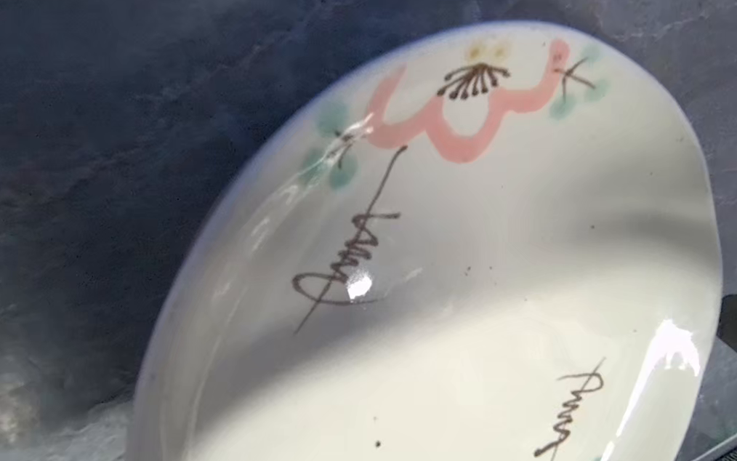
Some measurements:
If you measured from the camera, would the point at column 217, row 94 or the point at column 499, row 395 be closer? Answer: The point at column 217, row 94
So how far away from us is the point at column 236, row 334 in this picture? Answer: 108 millimetres
Quick sanity check: the point at column 197, row 121 more than 80 millimetres out from the camera? Return a boolean. Answer: True
How far apart are the point at column 453, row 294 and the point at column 197, row 121 in real space, point to point? Answer: 80 millimetres
Of the two, the point at column 341, row 377 and the point at column 277, row 221, which is closest to the camera? Answer: The point at column 277, row 221
Quick one: depth of the point at column 453, row 294? Answer: 141 millimetres
How far from the point at column 217, row 94 is the point at column 499, row 395? Answer: 119 millimetres
